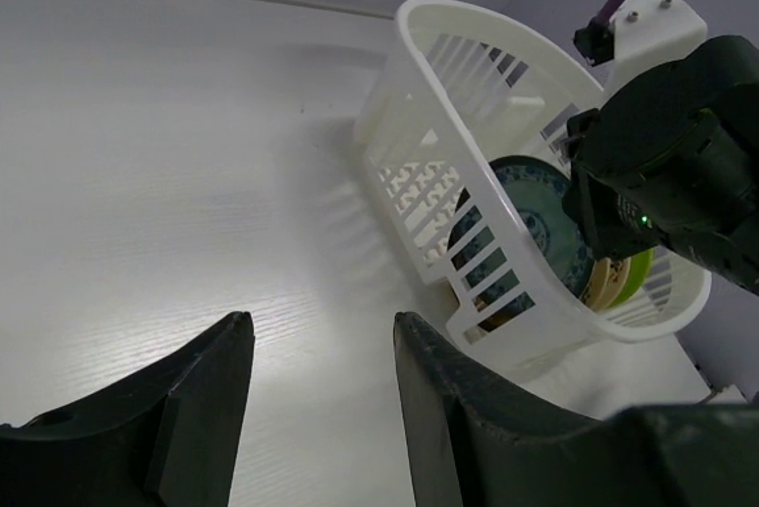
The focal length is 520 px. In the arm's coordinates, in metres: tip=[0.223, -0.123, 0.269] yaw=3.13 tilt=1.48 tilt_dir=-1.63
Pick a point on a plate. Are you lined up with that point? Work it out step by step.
Plate: at (536, 187)
Where the gripper would land if lowered vertically: (162, 481)
Error right in the picture ≈ 0.248 m
Error up in the picture ≈ 0.233 m
Picture right, in the arm's axes = (cos(yaw), sin(yaw)) = (cos(3.13), sin(3.13)) = (-1.000, 0.012)
Picture up, in the arm's axes = (-sin(yaw), cos(yaw)) = (-0.012, -1.000)
Move = error right × picture right + error up × picture up = 0.248 × (-1.000, 0.012) + 0.233 × (-0.012, -1.000) = (-0.251, -0.230) m
Target = tip + move = (0.223, -0.123) + (-0.251, -0.230) = (-0.028, -0.353) m
Length of the move = √((-0.251)² + (-0.230)²) = 0.340 m
Lined up (within 0.02 m)? 0.340 ≥ 0.02, so no
